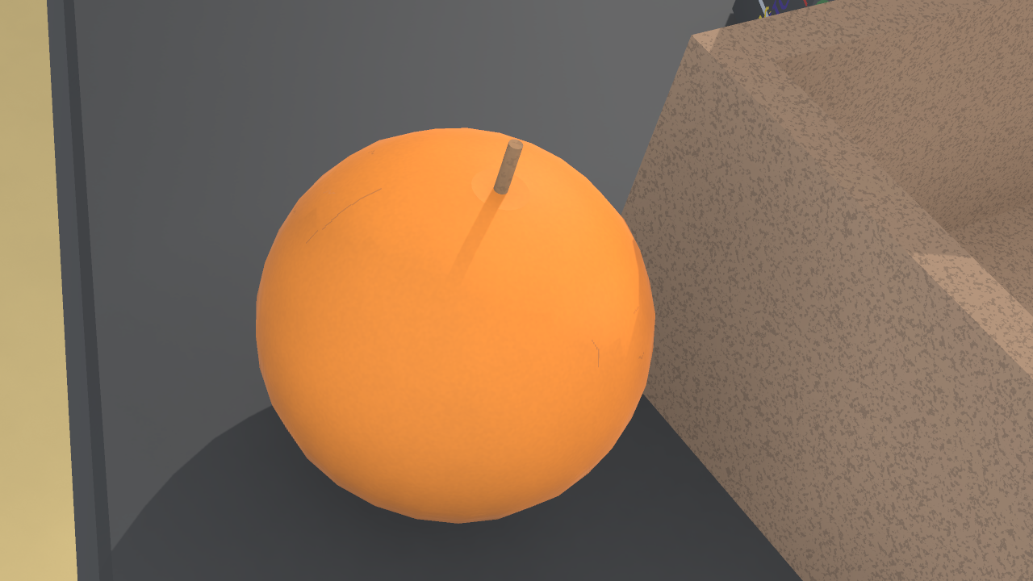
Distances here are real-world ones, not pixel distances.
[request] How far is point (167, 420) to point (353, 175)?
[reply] About 6.3 centimeters
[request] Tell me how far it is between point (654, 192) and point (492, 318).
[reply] About 7.3 centimeters
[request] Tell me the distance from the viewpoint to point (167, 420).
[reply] About 38.4 centimeters
